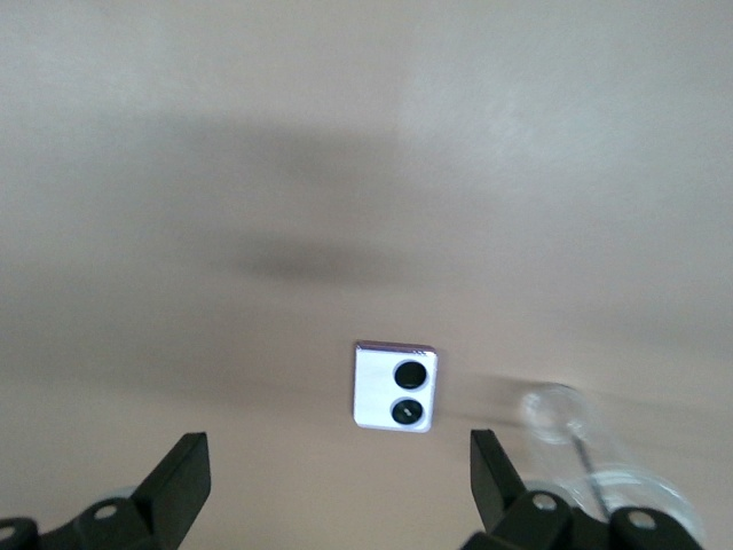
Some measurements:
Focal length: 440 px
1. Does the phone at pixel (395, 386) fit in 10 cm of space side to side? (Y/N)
Y.
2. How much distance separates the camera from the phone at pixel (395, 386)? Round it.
From the lens, the phone at pixel (395, 386) is about 17 in away.
